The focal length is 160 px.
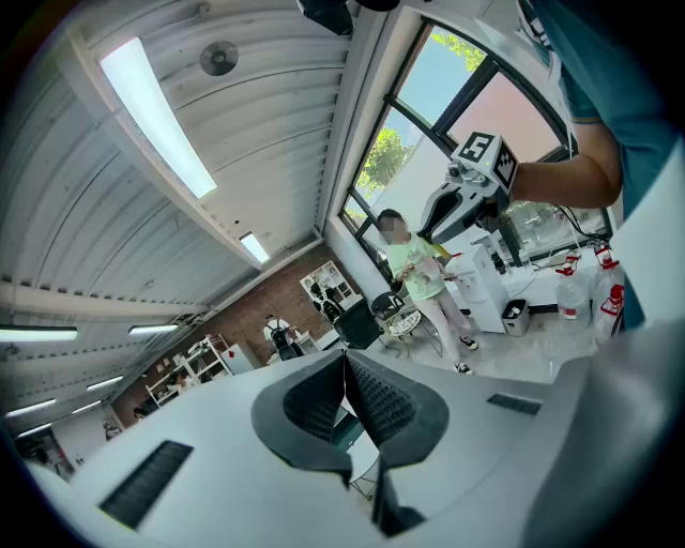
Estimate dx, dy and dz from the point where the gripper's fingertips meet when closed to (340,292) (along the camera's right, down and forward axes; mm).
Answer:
(-62, 689, 4783)

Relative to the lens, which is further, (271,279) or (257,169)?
(271,279)

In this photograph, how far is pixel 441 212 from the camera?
0.25 metres

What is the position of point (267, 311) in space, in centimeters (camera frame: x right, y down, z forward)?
(-224.1, 129.1, 443.8)

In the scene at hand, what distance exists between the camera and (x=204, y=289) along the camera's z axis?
336.4cm

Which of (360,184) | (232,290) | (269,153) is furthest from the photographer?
(232,290)

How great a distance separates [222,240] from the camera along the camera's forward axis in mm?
2145

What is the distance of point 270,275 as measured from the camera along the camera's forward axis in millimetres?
4429

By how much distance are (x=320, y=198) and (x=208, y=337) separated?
4693 mm

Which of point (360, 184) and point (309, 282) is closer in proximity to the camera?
point (360, 184)

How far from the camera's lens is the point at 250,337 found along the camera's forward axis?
13.708 feet

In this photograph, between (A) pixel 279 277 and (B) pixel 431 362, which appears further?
(A) pixel 279 277

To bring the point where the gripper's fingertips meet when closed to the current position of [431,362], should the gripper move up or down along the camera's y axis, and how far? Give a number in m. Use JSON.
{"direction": "down", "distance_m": 1.178}

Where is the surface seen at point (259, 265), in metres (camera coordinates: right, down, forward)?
(-2.251, -0.070, 4.086)

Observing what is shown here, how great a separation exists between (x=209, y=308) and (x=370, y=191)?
546.7 cm

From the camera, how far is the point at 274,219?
316.9cm

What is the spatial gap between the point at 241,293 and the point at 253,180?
10.879ft

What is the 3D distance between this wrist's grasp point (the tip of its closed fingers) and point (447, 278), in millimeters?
1862

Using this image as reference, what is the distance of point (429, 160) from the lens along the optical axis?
1644 mm

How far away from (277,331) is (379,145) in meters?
4.14

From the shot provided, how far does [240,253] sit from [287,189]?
1.52 m

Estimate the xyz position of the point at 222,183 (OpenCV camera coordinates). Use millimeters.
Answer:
(-1506, -1065, 1600)

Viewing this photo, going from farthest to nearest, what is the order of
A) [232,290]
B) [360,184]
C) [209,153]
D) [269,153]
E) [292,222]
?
[232,290] → [292,222] → [360,184] → [269,153] → [209,153]

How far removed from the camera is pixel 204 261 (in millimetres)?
2579

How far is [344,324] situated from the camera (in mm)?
2234

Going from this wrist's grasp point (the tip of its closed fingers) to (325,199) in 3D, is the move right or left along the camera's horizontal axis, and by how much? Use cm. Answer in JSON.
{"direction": "left", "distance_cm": 38.3}

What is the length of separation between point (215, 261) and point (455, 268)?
406.4cm
